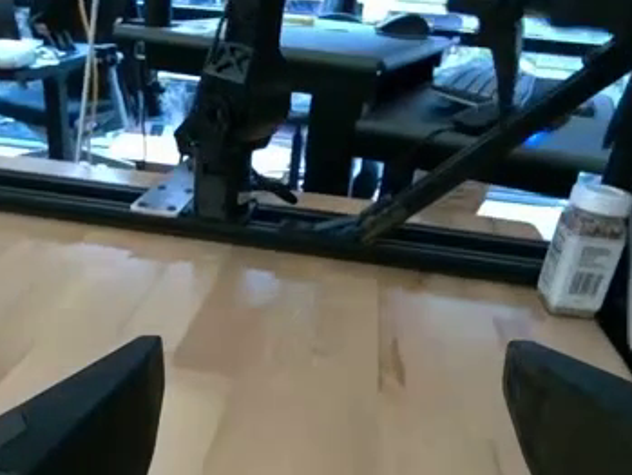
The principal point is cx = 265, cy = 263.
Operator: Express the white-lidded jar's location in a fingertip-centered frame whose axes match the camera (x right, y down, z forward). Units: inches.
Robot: 9.8, -1.5, 14.1
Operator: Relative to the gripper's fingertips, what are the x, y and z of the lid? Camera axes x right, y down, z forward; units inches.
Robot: 10.0, -2.7, 13.8
